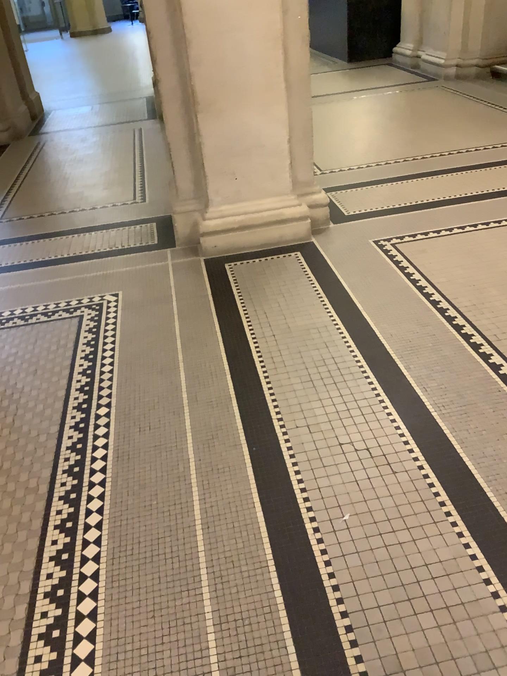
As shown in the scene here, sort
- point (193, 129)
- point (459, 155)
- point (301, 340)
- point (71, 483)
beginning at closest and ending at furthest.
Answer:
point (71, 483) < point (301, 340) < point (193, 129) < point (459, 155)

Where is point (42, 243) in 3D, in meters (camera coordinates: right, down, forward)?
(-1.49, -0.62, 4.01)

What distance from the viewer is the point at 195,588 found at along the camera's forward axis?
1622 mm

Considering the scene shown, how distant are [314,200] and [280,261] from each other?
0.53m

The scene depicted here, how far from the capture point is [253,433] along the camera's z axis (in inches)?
84.6

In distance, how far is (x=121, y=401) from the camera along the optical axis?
240 cm

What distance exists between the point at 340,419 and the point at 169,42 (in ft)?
7.77

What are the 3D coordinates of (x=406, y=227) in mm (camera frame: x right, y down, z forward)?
(994, -667, 3631)

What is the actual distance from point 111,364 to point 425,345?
1439 millimetres

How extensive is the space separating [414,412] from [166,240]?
2233mm

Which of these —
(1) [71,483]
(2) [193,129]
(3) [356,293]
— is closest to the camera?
(1) [71,483]

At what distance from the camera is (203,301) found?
3.06 m

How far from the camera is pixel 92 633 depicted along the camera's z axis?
5.05 ft

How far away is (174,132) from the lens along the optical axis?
3.47m

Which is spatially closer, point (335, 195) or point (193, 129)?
point (193, 129)

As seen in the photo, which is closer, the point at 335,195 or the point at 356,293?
the point at 356,293

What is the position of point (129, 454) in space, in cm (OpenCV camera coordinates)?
(-46, 47, 213)

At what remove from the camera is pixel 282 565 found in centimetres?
166

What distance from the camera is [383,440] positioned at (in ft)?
6.72

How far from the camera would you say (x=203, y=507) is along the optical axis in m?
1.88

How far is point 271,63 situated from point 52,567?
269cm

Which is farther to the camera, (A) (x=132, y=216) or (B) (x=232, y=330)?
(A) (x=132, y=216)

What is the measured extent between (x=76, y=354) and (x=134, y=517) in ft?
3.66
